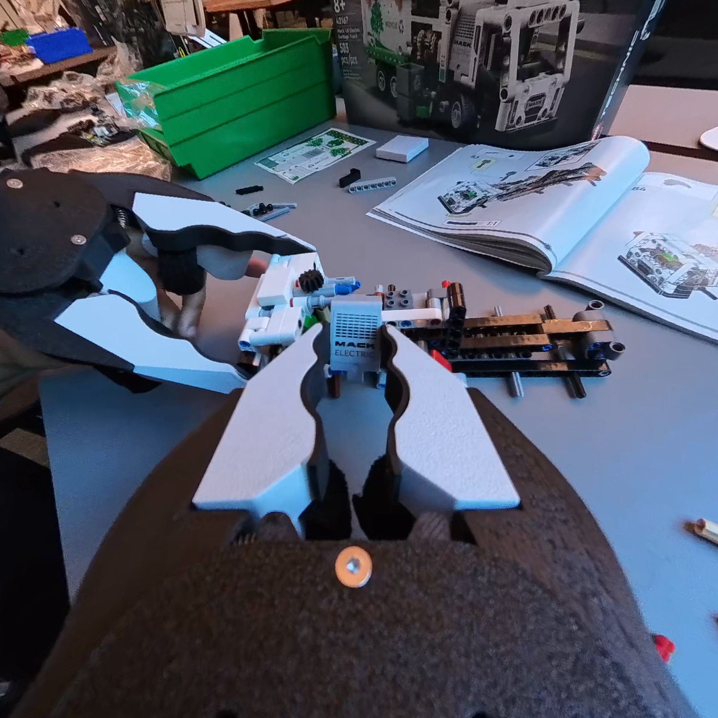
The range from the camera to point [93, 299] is 14.4cm.
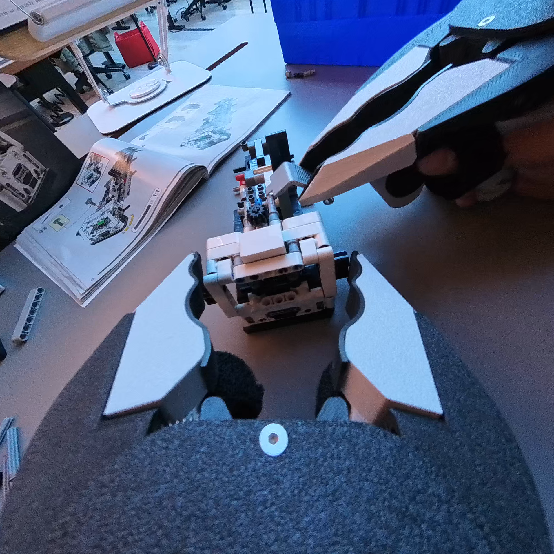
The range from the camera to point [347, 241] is 19.8cm.
